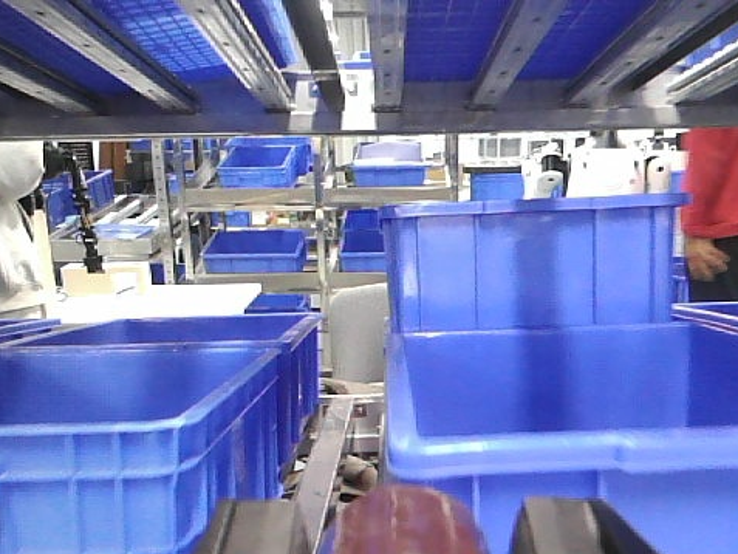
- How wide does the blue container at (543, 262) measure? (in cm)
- 13.6 cm
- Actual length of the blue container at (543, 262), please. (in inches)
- 11.8 in
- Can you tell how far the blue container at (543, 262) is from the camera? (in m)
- 0.819 m
